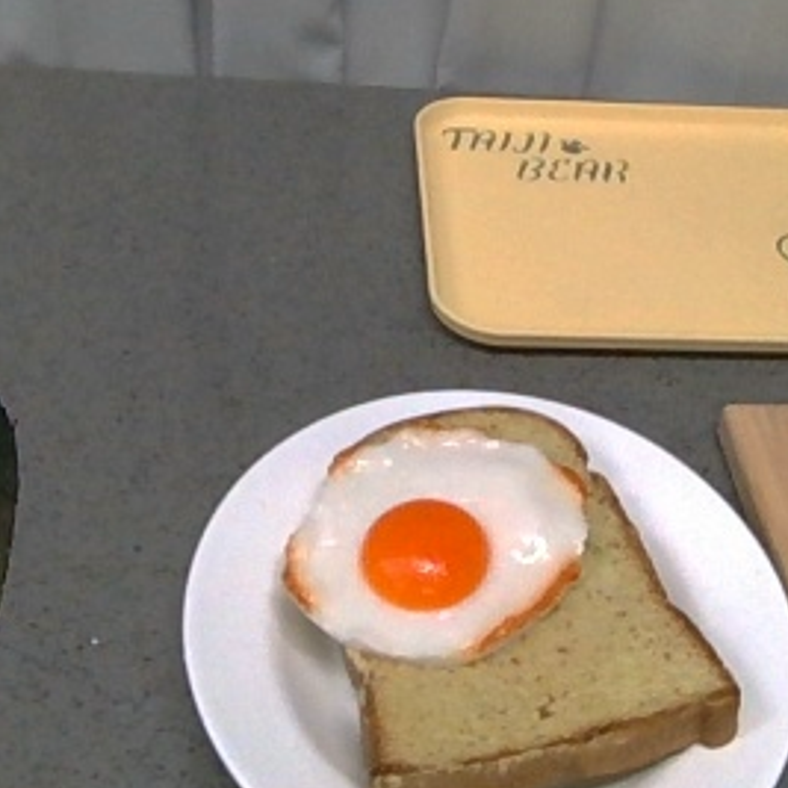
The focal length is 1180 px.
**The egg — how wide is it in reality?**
Approx. 8.8 centimeters

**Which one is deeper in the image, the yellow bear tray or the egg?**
The yellow bear tray

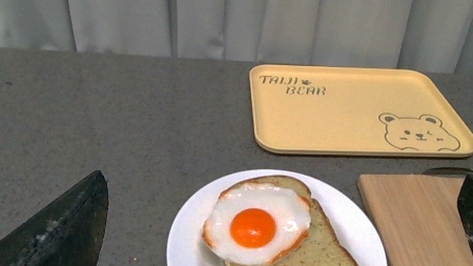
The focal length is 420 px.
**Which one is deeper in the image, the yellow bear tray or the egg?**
The yellow bear tray

